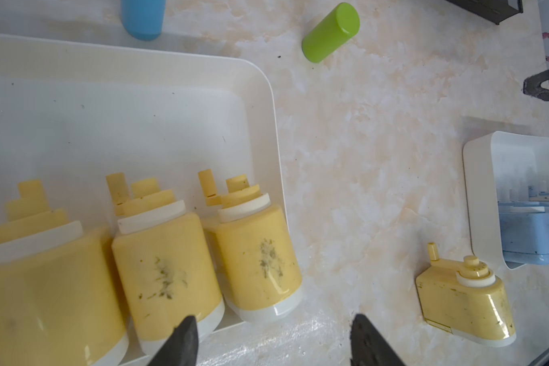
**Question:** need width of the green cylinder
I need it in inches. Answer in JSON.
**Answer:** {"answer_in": 1.1}

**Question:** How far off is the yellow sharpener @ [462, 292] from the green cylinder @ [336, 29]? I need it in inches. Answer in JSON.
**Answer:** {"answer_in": 11.4}

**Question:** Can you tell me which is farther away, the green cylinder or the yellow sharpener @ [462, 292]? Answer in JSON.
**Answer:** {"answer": "yellow sharpener"}

